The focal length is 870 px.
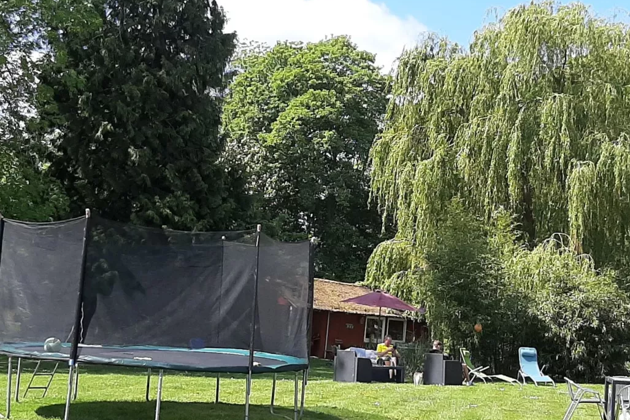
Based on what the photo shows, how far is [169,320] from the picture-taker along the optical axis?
10064mm

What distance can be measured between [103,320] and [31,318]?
942mm

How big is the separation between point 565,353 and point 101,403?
1326cm

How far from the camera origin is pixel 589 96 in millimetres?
24014

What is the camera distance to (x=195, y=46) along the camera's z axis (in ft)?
82.7

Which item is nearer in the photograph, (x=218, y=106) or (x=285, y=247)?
(x=285, y=247)

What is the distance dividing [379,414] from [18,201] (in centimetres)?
1221

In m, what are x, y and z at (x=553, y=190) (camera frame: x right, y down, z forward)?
(6.57, -0.53, 23.74)

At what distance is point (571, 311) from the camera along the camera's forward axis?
21379 mm

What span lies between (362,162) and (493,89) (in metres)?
14.3

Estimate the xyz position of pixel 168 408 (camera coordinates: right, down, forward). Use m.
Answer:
(-2.03, 2.75, 11.99)

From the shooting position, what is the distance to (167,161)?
79.0ft

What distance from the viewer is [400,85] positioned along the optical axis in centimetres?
2644

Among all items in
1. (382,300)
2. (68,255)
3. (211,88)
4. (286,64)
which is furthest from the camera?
(286,64)

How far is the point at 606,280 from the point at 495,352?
3399 mm

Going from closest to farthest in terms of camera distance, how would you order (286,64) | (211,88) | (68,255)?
(68,255) → (211,88) → (286,64)

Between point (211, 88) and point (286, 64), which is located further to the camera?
point (286, 64)

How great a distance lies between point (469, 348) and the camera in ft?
71.9

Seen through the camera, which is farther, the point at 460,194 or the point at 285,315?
the point at 460,194

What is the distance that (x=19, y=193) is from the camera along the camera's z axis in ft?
68.7

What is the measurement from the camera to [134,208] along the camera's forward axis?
23.3 meters

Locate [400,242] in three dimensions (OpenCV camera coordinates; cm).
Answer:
(246, 95, 2483)

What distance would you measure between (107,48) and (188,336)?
49.8ft
